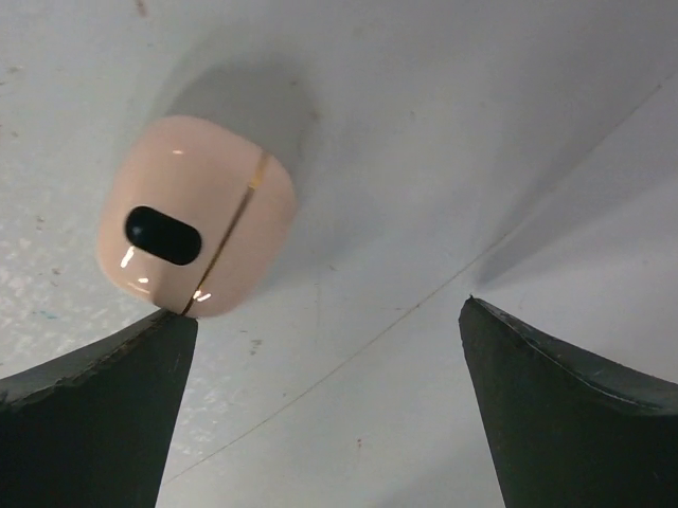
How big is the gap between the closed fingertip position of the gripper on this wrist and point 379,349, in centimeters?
3.2

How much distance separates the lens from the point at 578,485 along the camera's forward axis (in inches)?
3.19

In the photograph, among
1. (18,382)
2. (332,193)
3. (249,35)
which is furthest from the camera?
(332,193)

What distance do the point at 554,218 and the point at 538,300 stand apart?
0.033 meters

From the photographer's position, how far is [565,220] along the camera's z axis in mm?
147

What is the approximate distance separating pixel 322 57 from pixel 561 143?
7.3cm

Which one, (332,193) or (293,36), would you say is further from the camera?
(332,193)

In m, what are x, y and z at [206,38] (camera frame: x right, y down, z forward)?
(-0.032, -0.052, 0.109)

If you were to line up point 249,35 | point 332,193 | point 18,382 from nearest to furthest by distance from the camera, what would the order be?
point 18,382 < point 249,35 < point 332,193

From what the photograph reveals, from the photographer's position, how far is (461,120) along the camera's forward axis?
0.414 ft

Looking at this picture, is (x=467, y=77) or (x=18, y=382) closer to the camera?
(x=18, y=382)

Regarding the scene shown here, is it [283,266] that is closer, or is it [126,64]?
[126,64]

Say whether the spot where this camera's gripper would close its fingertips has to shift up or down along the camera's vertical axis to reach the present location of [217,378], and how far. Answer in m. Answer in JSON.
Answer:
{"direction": "down", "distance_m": 0.029}

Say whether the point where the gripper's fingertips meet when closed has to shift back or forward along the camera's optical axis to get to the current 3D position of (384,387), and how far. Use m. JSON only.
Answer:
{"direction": "forward", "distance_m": 0.029}

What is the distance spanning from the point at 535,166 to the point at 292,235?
0.075 meters

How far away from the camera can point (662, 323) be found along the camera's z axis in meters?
0.175

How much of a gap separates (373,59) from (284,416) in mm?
136

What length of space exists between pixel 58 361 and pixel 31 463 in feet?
0.095

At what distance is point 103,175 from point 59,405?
72 mm

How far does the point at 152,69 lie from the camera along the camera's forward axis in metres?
0.112

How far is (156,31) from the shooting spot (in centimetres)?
10.7

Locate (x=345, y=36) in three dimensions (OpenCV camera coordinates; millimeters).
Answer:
(2, -54, 112)

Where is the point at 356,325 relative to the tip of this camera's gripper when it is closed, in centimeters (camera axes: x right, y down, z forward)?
(1.0, 0.7, 1.2)

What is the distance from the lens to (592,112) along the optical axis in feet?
0.423

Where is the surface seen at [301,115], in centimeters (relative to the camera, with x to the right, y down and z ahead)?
(-1.0, -3.7, 12.1)

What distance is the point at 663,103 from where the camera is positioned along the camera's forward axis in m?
0.130

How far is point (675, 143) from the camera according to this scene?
0.136 metres
